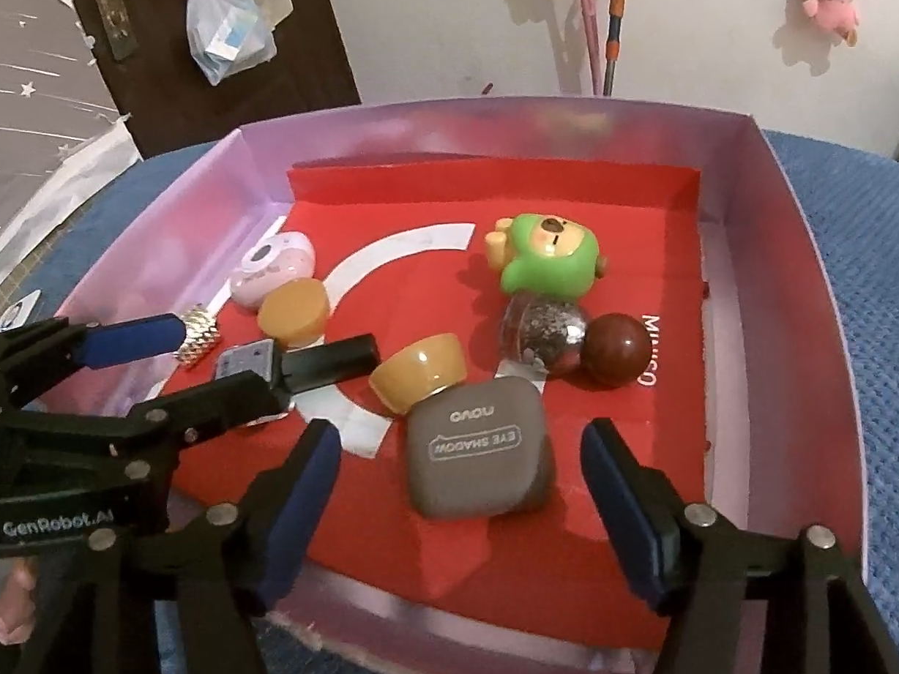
Operator: Would the brown ball overhang the gripper more than the eye shadow case at [476, 454] does?
Robot: no
Operator: Standing equally far from each, which of the brown ball or the eye shadow case at [476, 454] would call for the shorter focal length to fill the shot?
Robot: the eye shadow case
Operator: Counting pixel columns from the left edge, does the brown ball come after the middle column?
Robot: yes
